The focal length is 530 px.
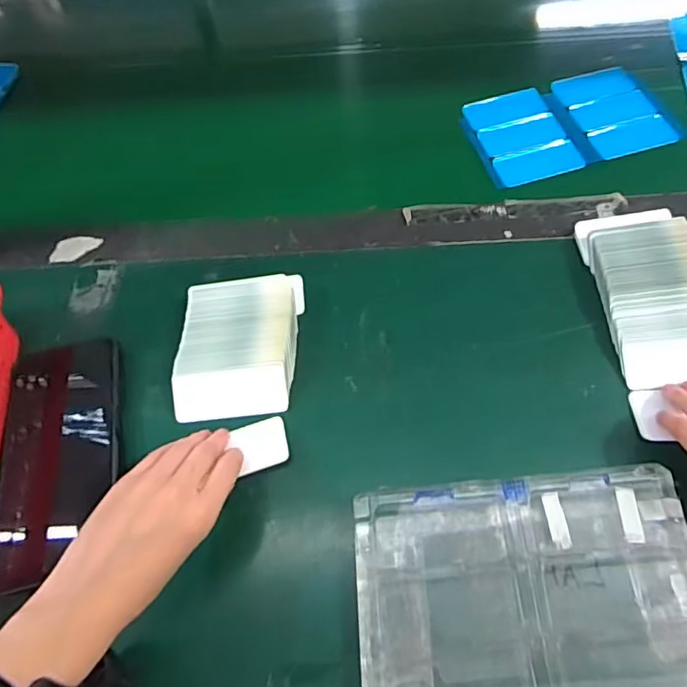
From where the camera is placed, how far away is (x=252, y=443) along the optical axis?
0.387m

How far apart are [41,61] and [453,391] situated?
68.3cm

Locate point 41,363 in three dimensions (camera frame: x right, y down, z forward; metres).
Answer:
(-0.245, 0.014, 0.460)

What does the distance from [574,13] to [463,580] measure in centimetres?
62.6

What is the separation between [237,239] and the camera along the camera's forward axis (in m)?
0.481

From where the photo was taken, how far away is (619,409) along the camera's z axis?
1.232ft

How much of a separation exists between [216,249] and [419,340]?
201 mm

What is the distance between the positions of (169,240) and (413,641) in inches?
14.71

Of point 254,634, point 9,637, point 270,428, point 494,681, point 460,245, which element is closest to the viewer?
point 9,637

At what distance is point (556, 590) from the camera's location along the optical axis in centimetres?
33.0

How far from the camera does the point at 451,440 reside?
38.6cm

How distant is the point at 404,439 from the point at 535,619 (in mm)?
135

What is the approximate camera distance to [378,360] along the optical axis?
1.362 ft

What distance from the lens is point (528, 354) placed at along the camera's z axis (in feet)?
1.312

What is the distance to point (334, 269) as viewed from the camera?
1.479ft

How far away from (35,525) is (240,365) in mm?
191

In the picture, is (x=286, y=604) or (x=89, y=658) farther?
(x=286, y=604)

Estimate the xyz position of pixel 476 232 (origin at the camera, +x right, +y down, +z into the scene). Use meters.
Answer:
(0.119, -0.100, 0.455)

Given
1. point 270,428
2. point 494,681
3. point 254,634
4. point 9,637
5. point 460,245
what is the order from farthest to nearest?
point 460,245
point 270,428
point 254,634
point 494,681
point 9,637

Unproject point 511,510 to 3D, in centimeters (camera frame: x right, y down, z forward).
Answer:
(10.9, 10.6, 34.5)

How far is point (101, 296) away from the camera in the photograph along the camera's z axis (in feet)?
1.549

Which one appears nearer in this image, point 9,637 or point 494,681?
point 9,637
